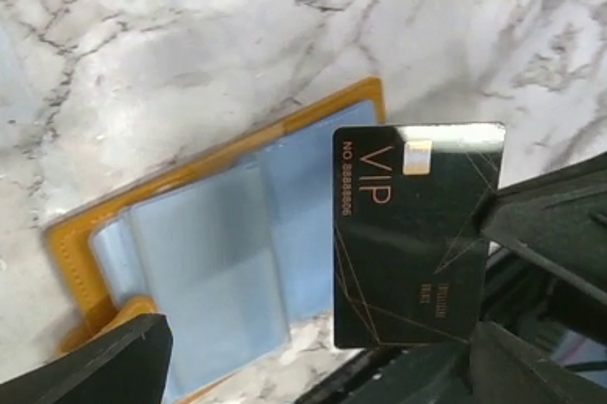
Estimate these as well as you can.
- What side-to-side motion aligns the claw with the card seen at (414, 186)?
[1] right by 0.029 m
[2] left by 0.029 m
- 1
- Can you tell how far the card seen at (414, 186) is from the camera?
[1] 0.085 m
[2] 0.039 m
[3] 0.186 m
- 3
